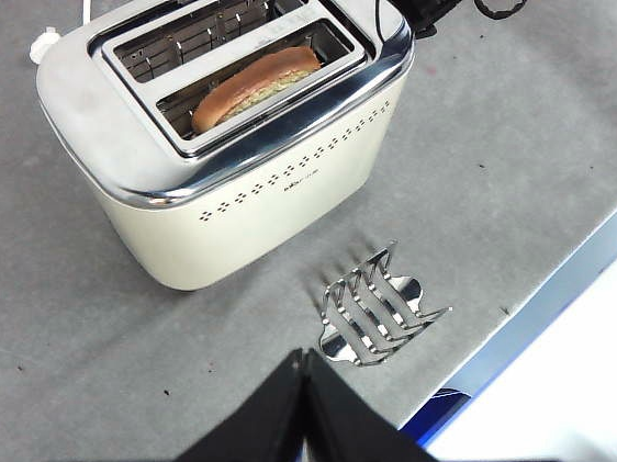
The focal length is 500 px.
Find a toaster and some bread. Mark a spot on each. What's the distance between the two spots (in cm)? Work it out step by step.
Toaster: pixel (201, 203), depth: about 30.7 cm
Bread: pixel (275, 71), depth: about 32.1 cm
Difference in the image plane: about 9.7 cm
Depth difference = 32.1 - 30.7 = 1.4 cm
Straight-line distance = sqrt(difference in the image plane^2 + depth difference^2) = sqrt(9.7^2 + 1.4^2) = 9.8 cm
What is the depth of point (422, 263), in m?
0.49
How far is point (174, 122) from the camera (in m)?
0.32
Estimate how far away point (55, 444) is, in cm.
40.5
